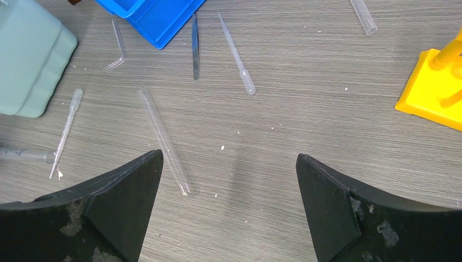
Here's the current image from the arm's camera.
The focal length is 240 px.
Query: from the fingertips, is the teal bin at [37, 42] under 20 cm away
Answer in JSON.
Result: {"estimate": false}
